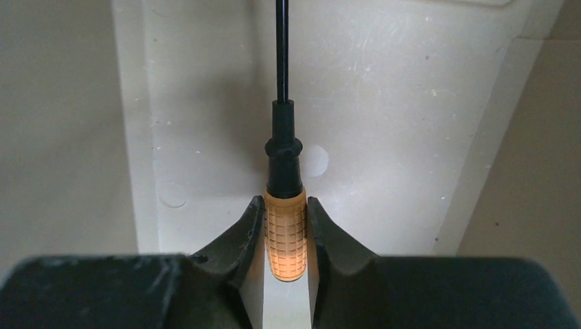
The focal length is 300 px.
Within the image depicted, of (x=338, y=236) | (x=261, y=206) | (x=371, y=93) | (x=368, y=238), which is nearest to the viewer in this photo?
(x=338, y=236)

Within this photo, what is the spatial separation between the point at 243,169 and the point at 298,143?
0.161 feet

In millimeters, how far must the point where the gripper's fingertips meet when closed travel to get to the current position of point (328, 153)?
35

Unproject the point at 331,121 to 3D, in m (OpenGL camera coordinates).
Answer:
(0.021, 0.024, -0.154)

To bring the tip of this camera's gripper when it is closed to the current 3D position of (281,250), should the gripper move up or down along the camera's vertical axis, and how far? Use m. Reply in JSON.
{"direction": "down", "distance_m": 0.022}

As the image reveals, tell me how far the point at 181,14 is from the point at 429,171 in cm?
14.9

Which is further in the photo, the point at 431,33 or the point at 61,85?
the point at 431,33

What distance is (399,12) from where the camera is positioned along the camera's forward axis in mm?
134

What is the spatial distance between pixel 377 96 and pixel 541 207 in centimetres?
8.8

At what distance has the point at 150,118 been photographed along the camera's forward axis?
14.7 cm

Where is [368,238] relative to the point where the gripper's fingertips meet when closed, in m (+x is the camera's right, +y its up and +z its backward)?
(0.050, -0.027, -0.034)

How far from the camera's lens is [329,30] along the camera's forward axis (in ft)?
0.45

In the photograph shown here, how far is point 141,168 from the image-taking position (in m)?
0.15

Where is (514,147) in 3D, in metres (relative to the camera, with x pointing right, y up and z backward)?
(0.111, 0.010, -0.145)

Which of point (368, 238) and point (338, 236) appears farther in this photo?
point (368, 238)

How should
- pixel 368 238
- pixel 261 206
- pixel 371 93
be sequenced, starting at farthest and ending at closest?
pixel 368 238
pixel 371 93
pixel 261 206

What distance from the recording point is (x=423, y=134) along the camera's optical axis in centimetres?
15.7

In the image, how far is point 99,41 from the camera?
117 millimetres

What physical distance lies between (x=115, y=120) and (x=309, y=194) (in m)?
0.10

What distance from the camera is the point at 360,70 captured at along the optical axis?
14.4 cm

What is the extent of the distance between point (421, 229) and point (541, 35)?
114 millimetres

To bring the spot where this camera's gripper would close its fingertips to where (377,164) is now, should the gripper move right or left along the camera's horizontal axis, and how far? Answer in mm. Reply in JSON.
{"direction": "right", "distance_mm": 49}

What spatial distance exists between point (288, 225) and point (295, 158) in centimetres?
3.2

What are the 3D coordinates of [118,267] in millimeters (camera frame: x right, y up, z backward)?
(-20, -11, -33)

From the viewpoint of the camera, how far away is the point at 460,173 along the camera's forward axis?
6.49 inches

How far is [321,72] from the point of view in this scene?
0.473 ft

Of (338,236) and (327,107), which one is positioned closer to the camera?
(338,236)
